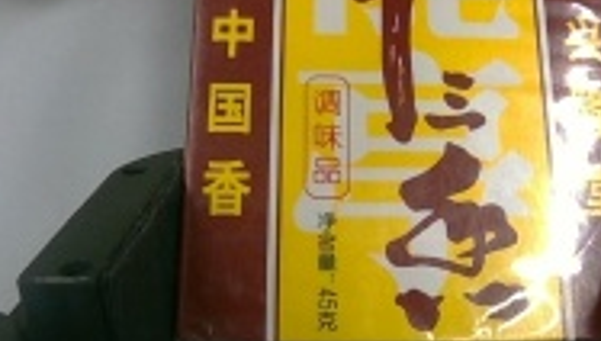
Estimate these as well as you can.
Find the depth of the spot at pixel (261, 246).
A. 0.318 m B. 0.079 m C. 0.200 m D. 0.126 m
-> B
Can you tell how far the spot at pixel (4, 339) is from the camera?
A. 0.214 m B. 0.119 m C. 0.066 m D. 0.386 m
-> C
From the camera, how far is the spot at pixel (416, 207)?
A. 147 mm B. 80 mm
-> B
